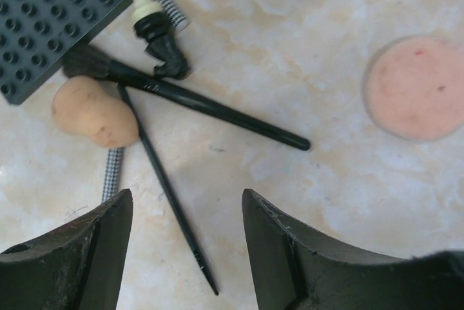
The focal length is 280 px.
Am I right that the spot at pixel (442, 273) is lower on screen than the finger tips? yes
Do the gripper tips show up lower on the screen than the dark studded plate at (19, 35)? yes
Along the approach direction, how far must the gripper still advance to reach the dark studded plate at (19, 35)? 11.3 centimetres
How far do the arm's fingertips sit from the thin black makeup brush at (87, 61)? 11.8 centimetres
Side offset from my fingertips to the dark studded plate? left 12.1 centimetres
